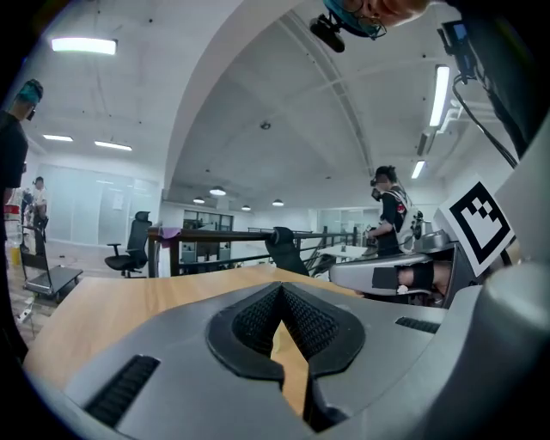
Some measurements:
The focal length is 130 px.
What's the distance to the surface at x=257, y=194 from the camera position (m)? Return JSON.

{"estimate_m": 6.18}

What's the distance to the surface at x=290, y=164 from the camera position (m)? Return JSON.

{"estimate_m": 4.30}

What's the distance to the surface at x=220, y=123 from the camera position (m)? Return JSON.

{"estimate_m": 2.50}

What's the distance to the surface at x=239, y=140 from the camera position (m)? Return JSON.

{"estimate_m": 3.14}

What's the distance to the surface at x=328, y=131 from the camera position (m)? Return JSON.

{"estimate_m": 2.74}

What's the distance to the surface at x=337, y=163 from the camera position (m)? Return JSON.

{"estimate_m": 4.07}

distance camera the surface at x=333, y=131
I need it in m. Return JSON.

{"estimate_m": 2.71}

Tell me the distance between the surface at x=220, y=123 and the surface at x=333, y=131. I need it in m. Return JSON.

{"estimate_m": 2.71}

